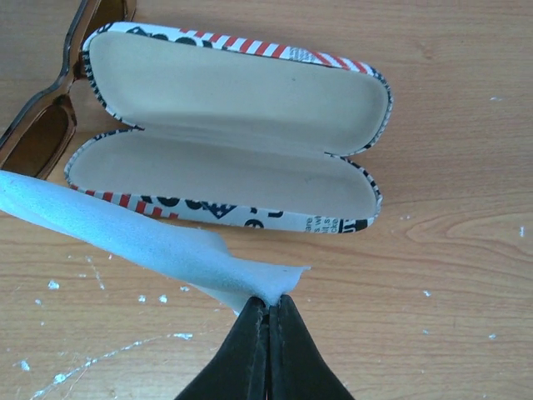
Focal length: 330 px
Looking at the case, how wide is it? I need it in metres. 0.091
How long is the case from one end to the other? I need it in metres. 0.151
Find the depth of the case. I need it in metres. 0.193
